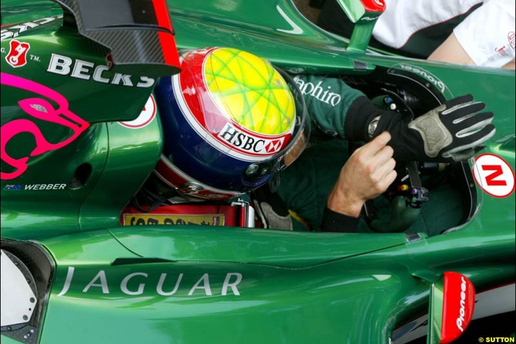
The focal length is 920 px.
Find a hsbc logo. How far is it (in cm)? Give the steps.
Location: (249, 141)
Endpoints: (218, 135), (280, 148)
Apparent size = sqrt((280 - 218)^2 + (148 - 135)^2) = 63 px
Physical size: about 10.5 cm
Distance = focal length * physical size / apparent size = 920 * 10.5 / 63 = 153.3 cm
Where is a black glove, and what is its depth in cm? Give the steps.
Location: (433, 130)
Endpoints: (346, 133), (495, 129)
Apparent size = sqrt((495 - 346)^2 + (133 - 129)^2) = 149 px
Physical size: about 27.5 cm
Distance = focal length * physical size / apparent size = 920 * 27.5 / 149 = 169.8 cm
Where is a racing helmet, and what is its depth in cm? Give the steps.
Location: (227, 125)
Endpoints: (160, 192), (280, 70)
Apparent size = sqrt((280 - 160)^2 + (192 - 70)^2) = 171 px
Physical size: about 28.6 cm
Distance = focal length * physical size / apparent size = 920 * 28.6 / 171 = 153.9 cm
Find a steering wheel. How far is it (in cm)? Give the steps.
Location: (402, 186)
Endpoints: (398, 232), (399, 96)
Apparent size = sqrt((399 - 398)^2 + (232 - 96)^2) = 136 px
Physical size: about 26.5 cm
Distance = focal length * physical size / apparent size = 920 * 26.5 / 136 = 179.3 cm
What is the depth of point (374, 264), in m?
1.642
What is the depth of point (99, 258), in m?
1.442
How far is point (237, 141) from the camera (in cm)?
150.9
